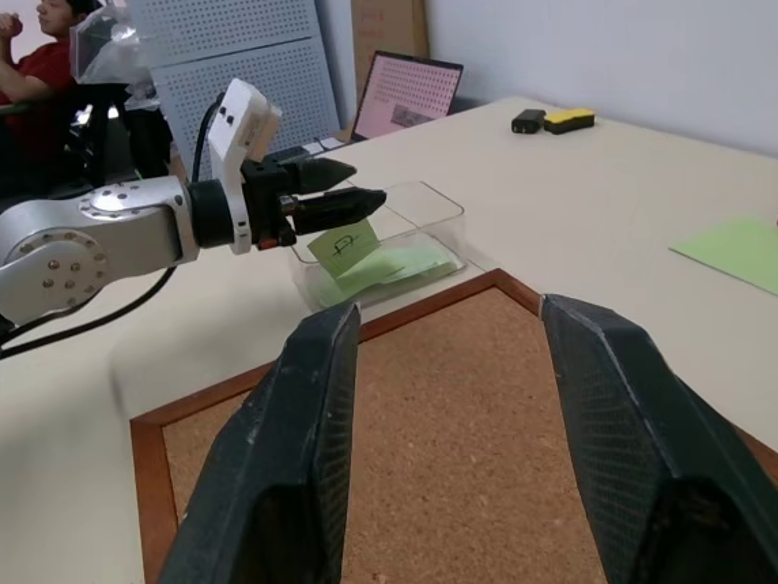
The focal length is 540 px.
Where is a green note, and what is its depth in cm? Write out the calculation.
Location: (342, 247)
Endpoints: (319, 262), (371, 227)
Apparent size = sqrt((371 - 319)**2 + (262 - 227)**2) = 63 px
Real size ~ 5.1 cm
Distance = focal length * real size / apparent size = 540 * 5.1 / 63 = 43.7 cm
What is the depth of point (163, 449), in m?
0.325
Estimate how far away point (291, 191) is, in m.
0.379
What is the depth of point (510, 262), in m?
0.477
